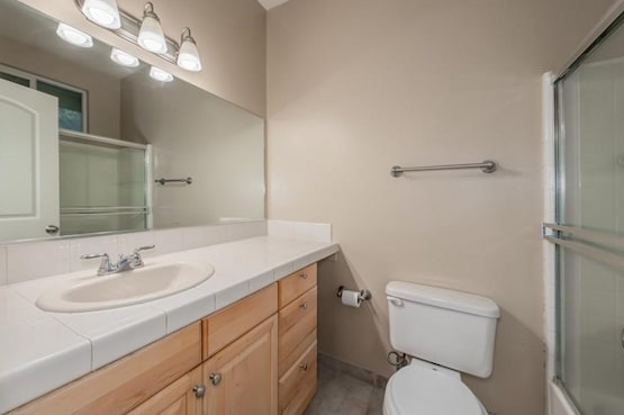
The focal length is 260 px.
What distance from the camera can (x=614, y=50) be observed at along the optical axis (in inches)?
36.4

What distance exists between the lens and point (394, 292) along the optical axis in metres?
1.31

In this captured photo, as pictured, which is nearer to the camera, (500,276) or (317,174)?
(500,276)

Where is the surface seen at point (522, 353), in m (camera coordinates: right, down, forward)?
(0.97, 0.68, 1.22)

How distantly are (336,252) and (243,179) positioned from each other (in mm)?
795

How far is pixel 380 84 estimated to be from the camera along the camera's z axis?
1488 millimetres

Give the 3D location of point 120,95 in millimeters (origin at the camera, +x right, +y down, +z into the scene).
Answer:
(-825, -485, 1078)

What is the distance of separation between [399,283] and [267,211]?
3.33ft

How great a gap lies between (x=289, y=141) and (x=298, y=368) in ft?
4.42

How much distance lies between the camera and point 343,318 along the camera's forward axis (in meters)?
1.64

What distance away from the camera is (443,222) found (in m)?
1.34

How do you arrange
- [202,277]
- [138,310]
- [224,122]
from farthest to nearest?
[224,122] → [202,277] → [138,310]

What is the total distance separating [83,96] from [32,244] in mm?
574

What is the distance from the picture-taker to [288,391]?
3.73 ft

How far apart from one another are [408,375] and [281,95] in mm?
1784

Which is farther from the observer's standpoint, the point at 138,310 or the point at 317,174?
the point at 317,174

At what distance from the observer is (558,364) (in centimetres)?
115

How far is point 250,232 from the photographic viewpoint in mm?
1738

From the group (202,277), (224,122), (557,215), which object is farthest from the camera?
(224,122)

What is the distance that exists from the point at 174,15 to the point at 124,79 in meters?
0.46

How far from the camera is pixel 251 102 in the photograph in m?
1.74

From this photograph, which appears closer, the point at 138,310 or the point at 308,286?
the point at 138,310

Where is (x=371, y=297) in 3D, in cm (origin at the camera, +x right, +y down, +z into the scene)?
(35, 53, 154)
